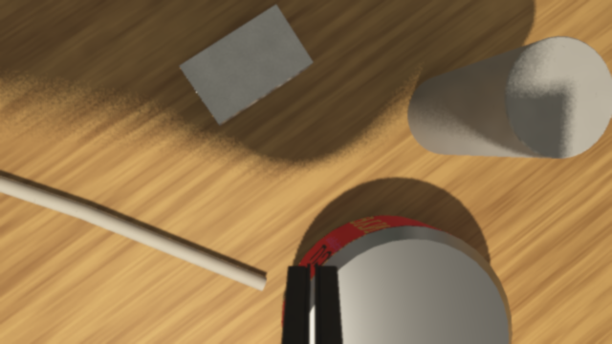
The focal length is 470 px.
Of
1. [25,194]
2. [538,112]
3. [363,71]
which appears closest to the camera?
[538,112]

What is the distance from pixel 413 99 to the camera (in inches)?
7.64

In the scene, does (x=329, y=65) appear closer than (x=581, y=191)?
Yes

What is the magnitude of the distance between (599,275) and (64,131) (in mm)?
240

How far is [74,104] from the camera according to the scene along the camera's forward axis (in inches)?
6.99

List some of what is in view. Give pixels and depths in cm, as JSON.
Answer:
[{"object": "can", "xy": [410, 285], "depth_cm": 16.5}, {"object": "block", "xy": [247, 65], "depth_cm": 17.3}, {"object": "cylinder", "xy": [516, 103], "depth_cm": 12.8}]

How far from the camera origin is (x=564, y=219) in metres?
0.213

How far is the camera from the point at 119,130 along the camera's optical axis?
18.1 cm

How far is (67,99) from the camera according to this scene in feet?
0.581

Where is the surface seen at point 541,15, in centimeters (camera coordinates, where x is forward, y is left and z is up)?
(20.6, -10.4, 6.9)

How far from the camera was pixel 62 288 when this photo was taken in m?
0.180

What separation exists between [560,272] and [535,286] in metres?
0.014

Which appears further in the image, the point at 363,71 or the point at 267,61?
the point at 363,71

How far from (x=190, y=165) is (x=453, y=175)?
111mm

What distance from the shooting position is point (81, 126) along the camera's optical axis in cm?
17.8

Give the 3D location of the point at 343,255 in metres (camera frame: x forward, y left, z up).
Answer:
(0.163, -0.013, -0.029)

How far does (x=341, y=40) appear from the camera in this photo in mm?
192

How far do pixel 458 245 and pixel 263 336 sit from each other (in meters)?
0.087
